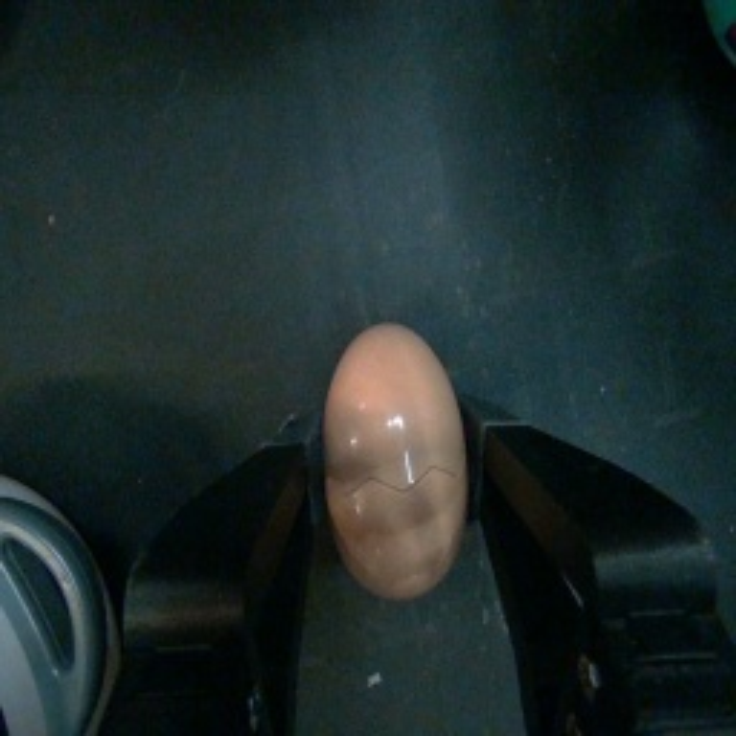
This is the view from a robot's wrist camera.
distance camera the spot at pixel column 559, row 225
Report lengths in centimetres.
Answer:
It's roughly 15.3 centimetres from the lens.
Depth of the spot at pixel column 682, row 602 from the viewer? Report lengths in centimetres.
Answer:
The depth is 7.1 centimetres.
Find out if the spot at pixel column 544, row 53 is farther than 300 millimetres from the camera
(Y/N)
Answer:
N.
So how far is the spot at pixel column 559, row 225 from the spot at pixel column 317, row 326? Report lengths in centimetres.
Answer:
~8.6 centimetres
